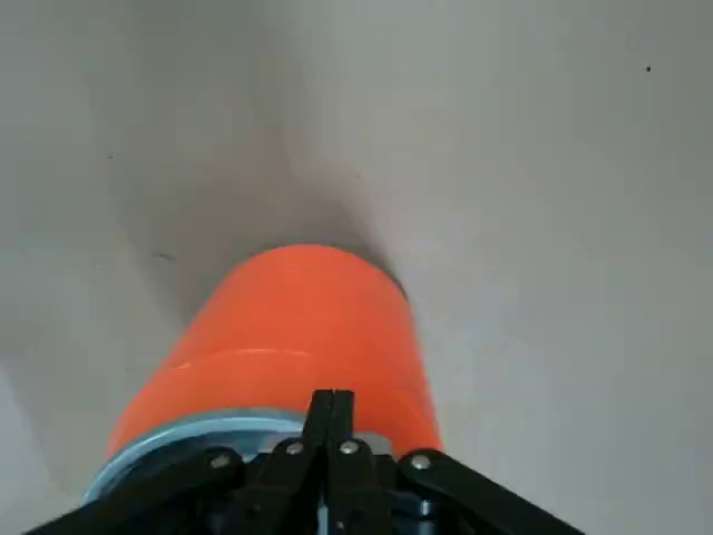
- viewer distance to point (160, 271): 35 centimeters
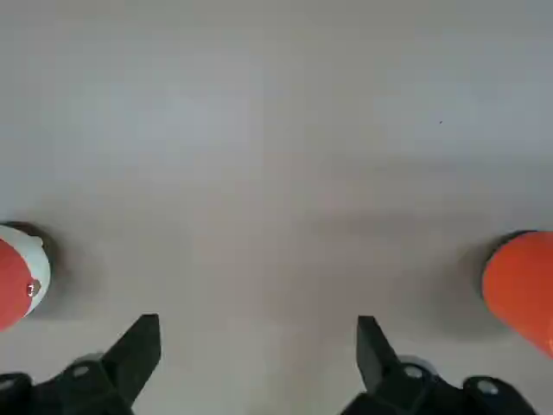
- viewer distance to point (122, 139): 58 centimeters
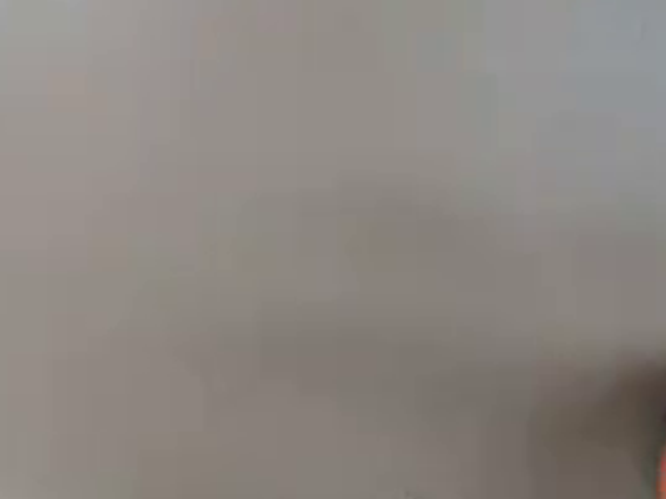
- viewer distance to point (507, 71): 63 centimeters
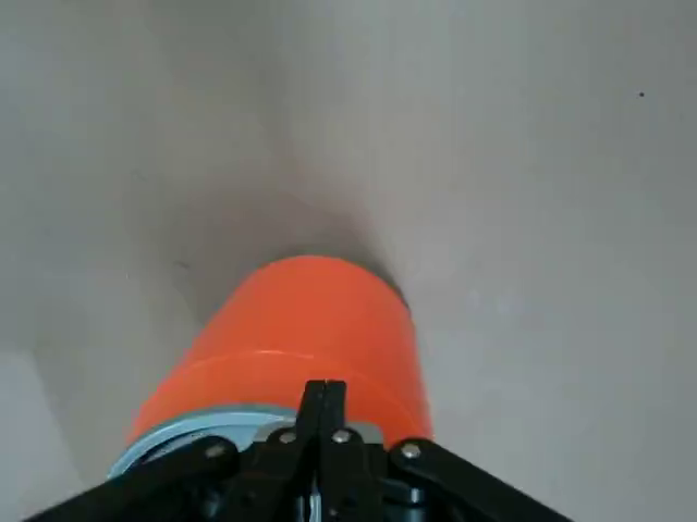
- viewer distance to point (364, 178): 34 centimeters
